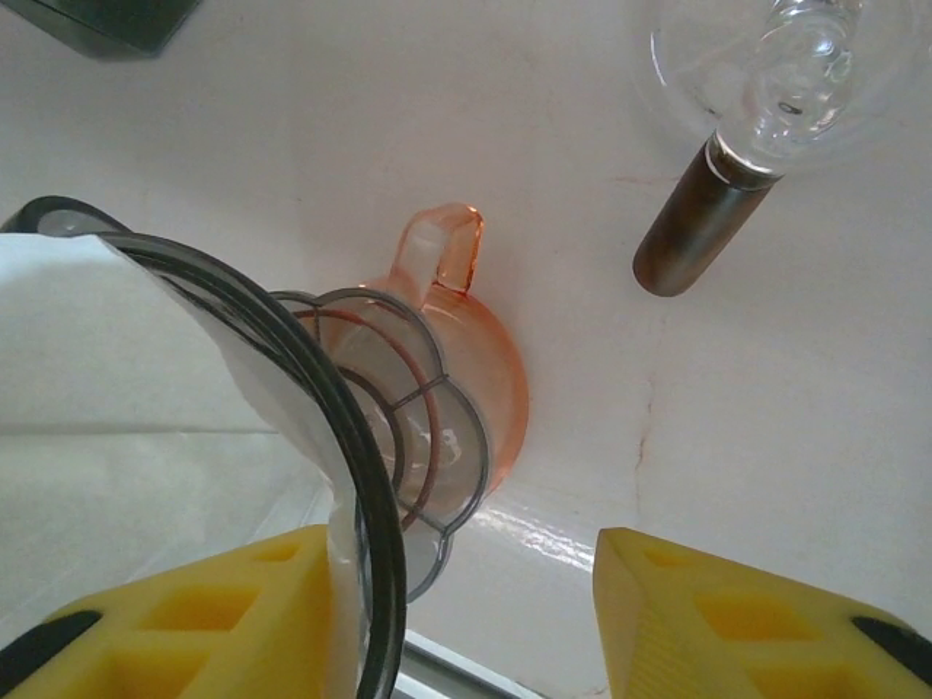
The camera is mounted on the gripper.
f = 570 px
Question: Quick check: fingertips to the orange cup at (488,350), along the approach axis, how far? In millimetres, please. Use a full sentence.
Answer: The forward distance from the fingertips along the gripper's pointing direction to the orange cup at (488,350) is 147 millimetres.

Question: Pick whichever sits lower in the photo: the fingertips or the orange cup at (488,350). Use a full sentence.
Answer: In the photo, the fingertips appear lower than the orange cup at (488,350).

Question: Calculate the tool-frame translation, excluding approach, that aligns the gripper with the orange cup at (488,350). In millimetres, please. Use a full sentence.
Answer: Aligning the claw with the orange cup at (488,350) in the end effector's frame takes 8 millimetres right and 36 millimetres down.

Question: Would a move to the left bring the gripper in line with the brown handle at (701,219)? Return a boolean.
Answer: false

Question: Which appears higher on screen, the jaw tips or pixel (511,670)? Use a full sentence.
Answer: The jaw tips are higher in the picture.

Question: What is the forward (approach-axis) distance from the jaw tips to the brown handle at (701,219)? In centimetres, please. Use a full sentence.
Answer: Looking down the gripper's axis, the fingertips are behind the brown handle at (701,219) by 8.7 centimetres.

